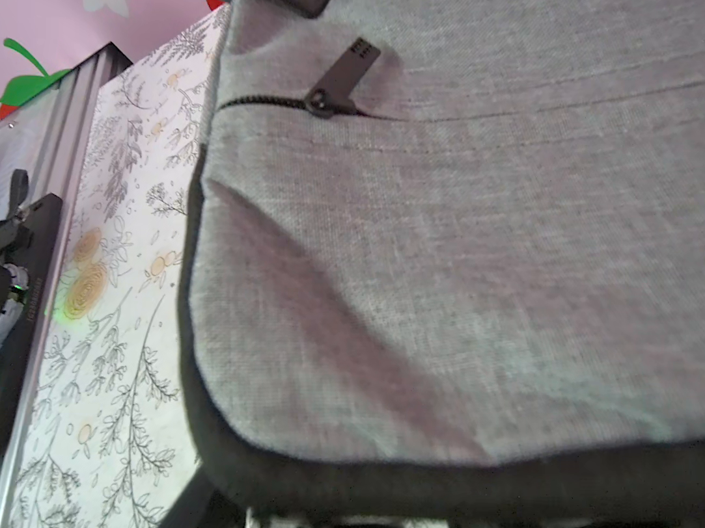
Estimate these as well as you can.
Query: Tell me the horizontal and vertical moves to align the end effector with the zip slider.
A. left 0.5 centimeters, up 6.1 centimeters
B. left 0.5 centimeters, down 6.1 centimeters
Result: A
Query: If we only count the gripper's forward direction, how far is the zip slider from the fingertips?
A. 5.5 centimeters
B. 10.9 centimeters
C. 2.8 centimeters
Result: A
